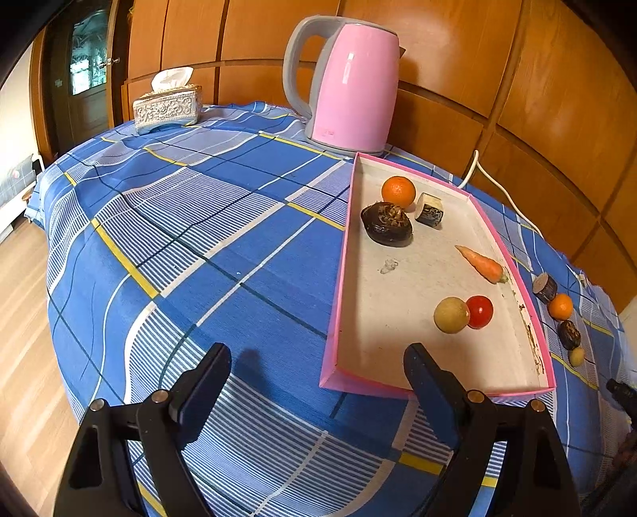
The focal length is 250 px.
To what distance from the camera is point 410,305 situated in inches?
6.75

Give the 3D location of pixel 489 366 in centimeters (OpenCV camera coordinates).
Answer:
(13.4, 7.0, 14.5)

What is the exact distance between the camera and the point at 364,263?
193 mm

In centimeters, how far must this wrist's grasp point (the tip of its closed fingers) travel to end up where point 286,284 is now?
5.1

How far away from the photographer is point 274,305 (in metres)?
0.154

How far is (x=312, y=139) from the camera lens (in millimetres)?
360

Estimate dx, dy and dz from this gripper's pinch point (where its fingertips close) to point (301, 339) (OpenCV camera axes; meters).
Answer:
(-0.009, 0.003, 0.011)

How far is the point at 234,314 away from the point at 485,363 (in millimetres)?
186

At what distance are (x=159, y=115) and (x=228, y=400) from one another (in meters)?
0.615

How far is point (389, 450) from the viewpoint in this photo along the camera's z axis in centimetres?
10.3

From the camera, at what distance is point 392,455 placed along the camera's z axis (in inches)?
3.96

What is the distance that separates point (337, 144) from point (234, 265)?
0.912 feet

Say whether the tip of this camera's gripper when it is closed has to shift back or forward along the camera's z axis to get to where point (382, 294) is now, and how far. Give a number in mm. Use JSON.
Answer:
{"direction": "forward", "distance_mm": 43}

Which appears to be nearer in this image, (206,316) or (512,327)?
(206,316)

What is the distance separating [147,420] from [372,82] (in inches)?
16.40

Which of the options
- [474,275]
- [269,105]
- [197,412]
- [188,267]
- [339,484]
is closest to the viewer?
[197,412]

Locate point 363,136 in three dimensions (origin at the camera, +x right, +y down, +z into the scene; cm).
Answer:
(7.4, -22.0, 33.3)

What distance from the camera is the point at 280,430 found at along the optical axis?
10.6 cm

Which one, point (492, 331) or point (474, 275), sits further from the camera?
point (474, 275)

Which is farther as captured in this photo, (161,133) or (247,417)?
(161,133)

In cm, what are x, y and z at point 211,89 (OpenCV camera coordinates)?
(-33.9, -60.4, 56.0)

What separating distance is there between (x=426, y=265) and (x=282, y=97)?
598mm

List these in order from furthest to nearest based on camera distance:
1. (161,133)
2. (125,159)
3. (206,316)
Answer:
1. (161,133)
2. (125,159)
3. (206,316)

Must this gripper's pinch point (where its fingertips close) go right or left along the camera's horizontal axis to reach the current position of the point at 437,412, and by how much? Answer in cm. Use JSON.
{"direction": "right", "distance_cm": 4.3}

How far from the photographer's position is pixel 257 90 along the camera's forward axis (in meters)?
0.530

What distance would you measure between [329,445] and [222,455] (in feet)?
0.183

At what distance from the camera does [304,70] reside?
44.0 centimetres
